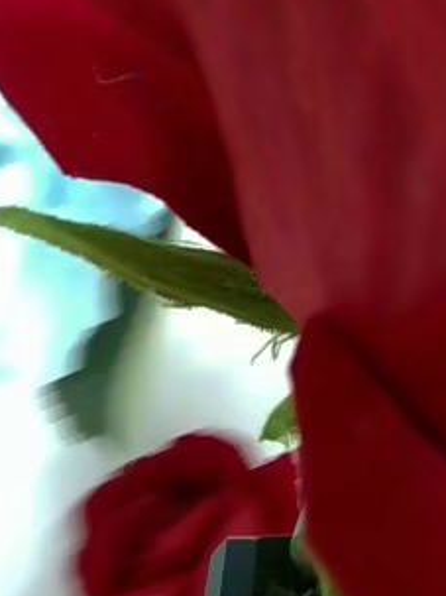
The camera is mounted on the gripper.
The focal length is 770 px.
From the viewpoint of this photo, the surface at (81,382) is 30.2 cm away.
The actual distance between the surface at (36,168) and the surface at (6,321) is close to 5.7 cm.
Seen from the camera, the surface at (105,437) lies at a depth of 30.7 cm.
The estimated distance from the surface at (59,555) to the surface at (164,512) is 4.1 cm.
The camera sees the surface at (164,512) at a depth of 29.0 cm.
The direct distance between the surface at (81,382) and the surface at (101,549) works out to 5.8 cm.
The range from the camera to the surface at (36,168) is 29.2 cm.
